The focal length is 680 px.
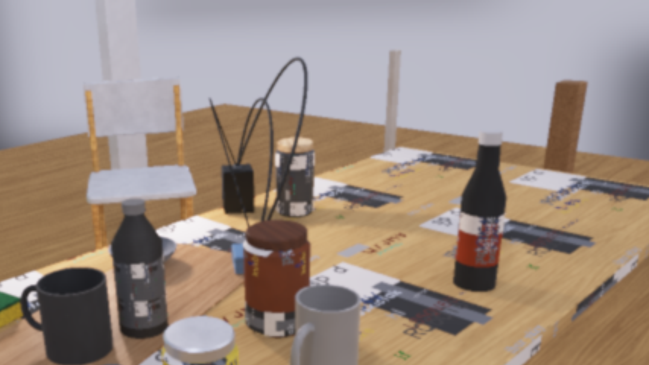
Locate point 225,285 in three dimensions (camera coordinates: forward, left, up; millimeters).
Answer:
(1026, 150, -158)

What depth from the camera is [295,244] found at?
849 millimetres

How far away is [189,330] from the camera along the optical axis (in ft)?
2.001

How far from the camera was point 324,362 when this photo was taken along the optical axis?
73.4 centimetres

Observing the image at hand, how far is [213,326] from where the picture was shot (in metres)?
0.620

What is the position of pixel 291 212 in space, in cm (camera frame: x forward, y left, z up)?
(133.2, 6.5, -5.9)

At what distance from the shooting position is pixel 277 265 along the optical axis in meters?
0.844

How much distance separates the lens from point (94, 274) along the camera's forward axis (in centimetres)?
83.5

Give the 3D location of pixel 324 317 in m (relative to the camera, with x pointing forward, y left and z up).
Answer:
(0.719, -0.001, -0.143)

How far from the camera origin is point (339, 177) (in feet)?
5.315

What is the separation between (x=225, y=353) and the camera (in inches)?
23.36

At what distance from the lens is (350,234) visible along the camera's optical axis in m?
1.254
